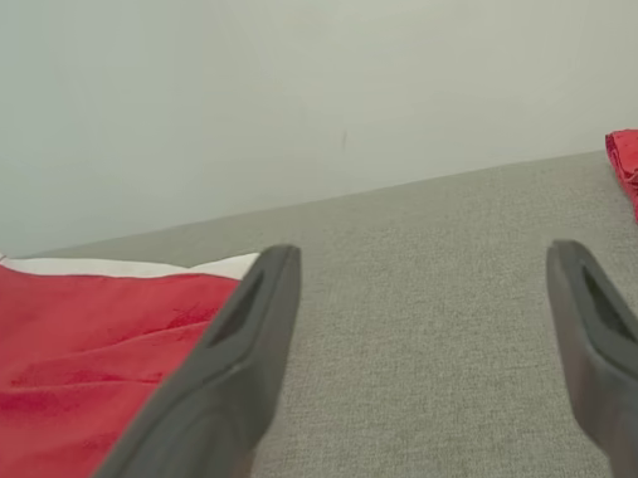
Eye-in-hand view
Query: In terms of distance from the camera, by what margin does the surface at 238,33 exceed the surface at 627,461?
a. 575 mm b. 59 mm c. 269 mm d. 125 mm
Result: a. 575 mm
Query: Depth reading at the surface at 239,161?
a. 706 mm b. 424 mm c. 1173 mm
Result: a. 706 mm
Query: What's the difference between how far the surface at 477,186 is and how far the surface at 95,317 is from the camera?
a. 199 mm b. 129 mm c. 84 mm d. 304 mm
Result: b. 129 mm
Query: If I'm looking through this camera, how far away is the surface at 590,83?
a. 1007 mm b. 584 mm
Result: b. 584 mm
